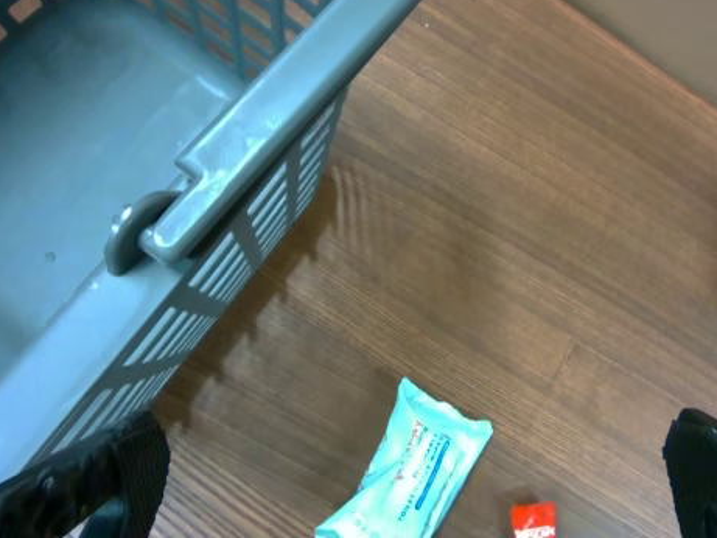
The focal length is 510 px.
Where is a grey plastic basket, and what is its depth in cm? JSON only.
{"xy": [87, 89], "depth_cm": 35.9}
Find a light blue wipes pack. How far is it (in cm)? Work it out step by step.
Pixel: (434, 442)
Edge pixels: (372, 462), (448, 506)
Span in the image = sqrt((448 - 372)^2 + (506 - 462)^2) = 88 px
True span ≈ 6.2 cm
Distance = focal length * true span / span in the image = 510 * 6.2 / 88 = 35.9 cm
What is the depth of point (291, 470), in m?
0.360
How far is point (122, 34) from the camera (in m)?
0.370
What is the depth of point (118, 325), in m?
0.129
